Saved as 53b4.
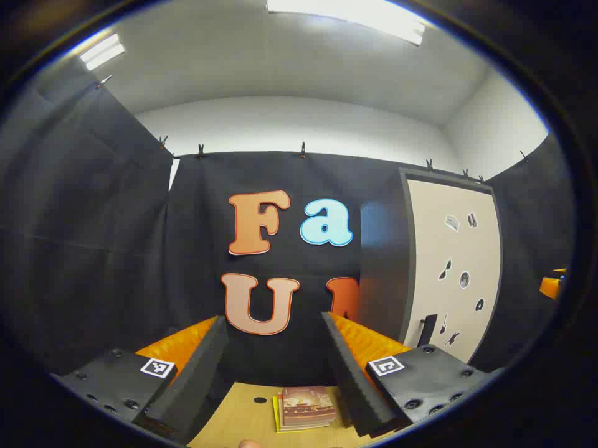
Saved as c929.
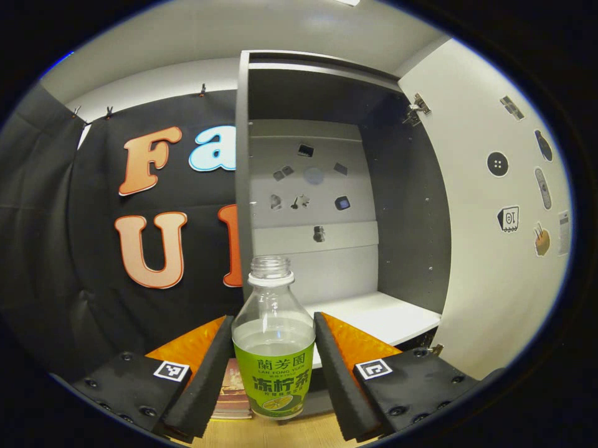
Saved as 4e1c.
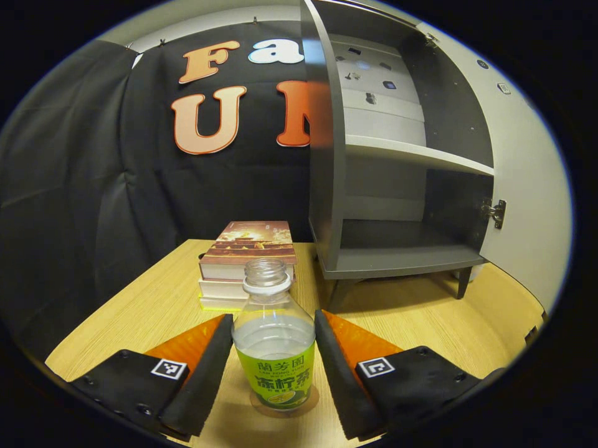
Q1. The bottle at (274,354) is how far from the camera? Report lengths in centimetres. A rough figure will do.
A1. Around 10 centimetres.

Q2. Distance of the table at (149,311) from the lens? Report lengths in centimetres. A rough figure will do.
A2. It's 29 centimetres away.

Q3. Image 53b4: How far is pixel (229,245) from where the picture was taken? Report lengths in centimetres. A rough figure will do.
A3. Close to 87 centimetres.

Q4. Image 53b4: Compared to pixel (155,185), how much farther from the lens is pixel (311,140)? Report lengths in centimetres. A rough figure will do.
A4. by 82 centimetres

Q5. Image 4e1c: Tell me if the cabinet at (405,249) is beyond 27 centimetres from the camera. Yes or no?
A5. yes

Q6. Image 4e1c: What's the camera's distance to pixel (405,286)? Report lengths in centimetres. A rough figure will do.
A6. About 43 centimetres from the camera.

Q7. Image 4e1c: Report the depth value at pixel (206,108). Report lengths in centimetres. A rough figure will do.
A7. That's 60 centimetres.

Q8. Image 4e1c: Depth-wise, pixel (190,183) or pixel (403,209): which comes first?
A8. Pixel (403,209), I think.

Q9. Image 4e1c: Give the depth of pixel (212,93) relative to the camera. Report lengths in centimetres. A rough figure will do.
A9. Maybe 58 centimetres.

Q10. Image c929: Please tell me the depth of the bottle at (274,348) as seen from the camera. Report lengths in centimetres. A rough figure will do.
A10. About 10 centimetres from the camera.

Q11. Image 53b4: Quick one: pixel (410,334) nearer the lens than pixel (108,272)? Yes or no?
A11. yes

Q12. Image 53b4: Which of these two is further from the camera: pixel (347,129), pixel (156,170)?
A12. The farther one is pixel (347,129).

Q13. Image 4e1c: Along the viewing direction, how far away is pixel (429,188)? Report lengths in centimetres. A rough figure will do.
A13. That's 52 centimetres.

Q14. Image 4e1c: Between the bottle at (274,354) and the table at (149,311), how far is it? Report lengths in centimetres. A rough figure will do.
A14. Around 36 centimetres.

